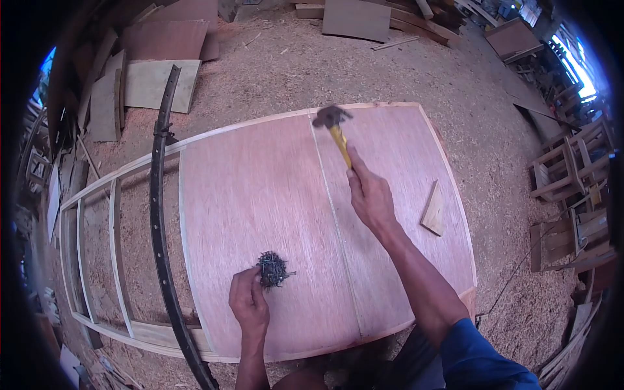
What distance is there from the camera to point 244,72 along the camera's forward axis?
756mm

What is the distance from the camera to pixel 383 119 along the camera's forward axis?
58.7 centimetres

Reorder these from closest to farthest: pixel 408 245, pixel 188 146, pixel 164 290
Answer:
pixel 408 245, pixel 164 290, pixel 188 146

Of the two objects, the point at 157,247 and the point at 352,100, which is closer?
the point at 157,247

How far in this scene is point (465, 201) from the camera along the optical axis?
0.730 meters

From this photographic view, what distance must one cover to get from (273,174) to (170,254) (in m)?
0.538

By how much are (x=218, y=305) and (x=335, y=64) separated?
42.60 inches

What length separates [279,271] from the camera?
1.441 ft

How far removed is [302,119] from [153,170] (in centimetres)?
47.7

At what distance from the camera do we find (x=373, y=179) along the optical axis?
360 millimetres

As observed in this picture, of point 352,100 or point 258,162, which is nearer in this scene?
point 258,162

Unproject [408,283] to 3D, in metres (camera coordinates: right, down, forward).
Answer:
(0.168, 0.155, 0.321)

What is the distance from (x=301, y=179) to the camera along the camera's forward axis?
1.710ft

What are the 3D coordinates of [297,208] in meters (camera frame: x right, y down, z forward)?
(-0.052, 0.022, 0.504)

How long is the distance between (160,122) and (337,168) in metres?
0.599

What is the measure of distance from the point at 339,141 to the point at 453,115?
2.876 feet

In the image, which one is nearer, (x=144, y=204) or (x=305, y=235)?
(x=305, y=235)

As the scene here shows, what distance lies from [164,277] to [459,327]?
68.5 cm

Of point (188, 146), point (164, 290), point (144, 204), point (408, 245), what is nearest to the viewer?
point (408, 245)

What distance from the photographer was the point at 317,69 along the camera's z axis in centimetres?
80.0

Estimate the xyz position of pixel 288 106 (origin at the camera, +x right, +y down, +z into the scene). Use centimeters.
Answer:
(-11.9, -38.3, 74.9)

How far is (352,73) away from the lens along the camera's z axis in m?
0.811

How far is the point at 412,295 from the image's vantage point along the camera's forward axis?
12.29 inches
